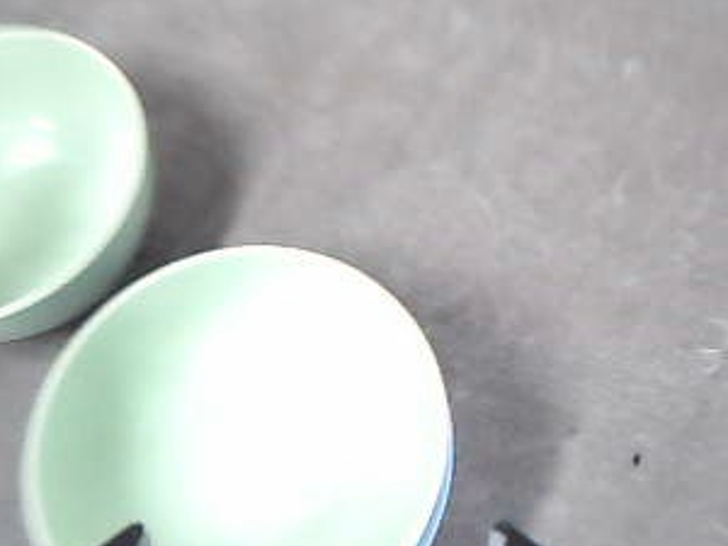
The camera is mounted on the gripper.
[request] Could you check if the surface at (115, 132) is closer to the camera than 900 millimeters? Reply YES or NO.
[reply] YES
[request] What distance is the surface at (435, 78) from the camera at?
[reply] 47.6 centimeters
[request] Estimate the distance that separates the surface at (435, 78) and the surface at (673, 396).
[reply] 17.2 centimeters
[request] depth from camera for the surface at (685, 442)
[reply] 38.1 centimeters
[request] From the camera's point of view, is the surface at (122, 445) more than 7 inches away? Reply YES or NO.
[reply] YES
